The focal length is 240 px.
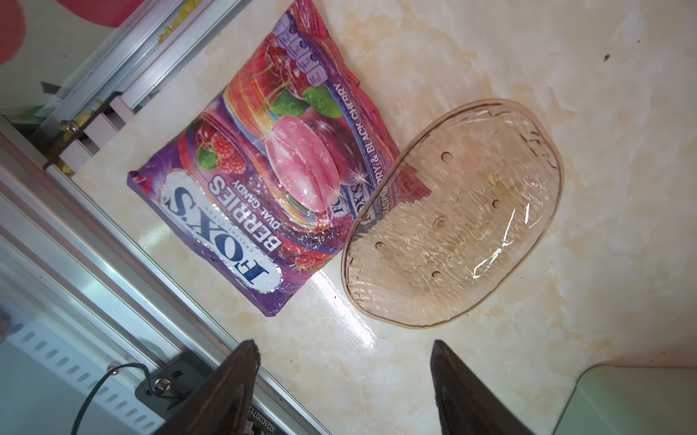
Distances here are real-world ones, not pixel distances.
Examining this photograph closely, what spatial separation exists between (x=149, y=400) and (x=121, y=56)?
0.282 meters

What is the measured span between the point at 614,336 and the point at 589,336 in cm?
2.3

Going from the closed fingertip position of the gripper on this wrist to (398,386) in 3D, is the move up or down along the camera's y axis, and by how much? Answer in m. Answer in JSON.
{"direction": "down", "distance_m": 0.110}

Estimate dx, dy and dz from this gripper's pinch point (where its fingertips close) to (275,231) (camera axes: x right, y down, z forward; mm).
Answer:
(-41, -40, 57)

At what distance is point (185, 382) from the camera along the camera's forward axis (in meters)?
0.221

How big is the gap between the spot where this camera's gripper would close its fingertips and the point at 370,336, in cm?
14.0

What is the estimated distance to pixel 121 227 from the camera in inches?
7.29

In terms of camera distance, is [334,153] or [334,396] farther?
[334,396]

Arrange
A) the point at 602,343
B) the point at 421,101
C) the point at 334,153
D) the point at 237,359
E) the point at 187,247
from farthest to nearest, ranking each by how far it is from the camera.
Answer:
the point at 602,343, the point at 187,247, the point at 421,101, the point at 334,153, the point at 237,359

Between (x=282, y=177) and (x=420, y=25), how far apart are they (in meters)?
0.119

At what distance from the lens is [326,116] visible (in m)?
0.131

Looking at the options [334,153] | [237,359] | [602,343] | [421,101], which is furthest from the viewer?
[602,343]

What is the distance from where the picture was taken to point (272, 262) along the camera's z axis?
6.31 inches

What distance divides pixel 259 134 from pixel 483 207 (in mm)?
163

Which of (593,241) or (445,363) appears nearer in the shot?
(445,363)

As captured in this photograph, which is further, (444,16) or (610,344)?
(610,344)

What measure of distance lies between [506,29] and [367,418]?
0.332 meters

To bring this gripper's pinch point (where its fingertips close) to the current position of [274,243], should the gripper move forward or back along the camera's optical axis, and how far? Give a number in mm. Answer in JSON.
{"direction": "forward", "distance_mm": 60}

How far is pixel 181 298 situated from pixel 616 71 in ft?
1.176

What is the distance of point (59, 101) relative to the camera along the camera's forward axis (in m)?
0.201

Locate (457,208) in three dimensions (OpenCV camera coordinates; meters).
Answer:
(0.085, -0.003, 0.180)

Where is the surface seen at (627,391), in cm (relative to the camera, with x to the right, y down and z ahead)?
(24.6, 14.5, 21.1)

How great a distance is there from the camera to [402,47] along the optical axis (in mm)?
150

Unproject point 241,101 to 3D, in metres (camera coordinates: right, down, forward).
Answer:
(-0.055, -0.056, 0.131)

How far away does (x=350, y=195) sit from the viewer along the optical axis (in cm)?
14.5

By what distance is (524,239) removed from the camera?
0.190 meters

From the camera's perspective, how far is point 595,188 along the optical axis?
181 mm
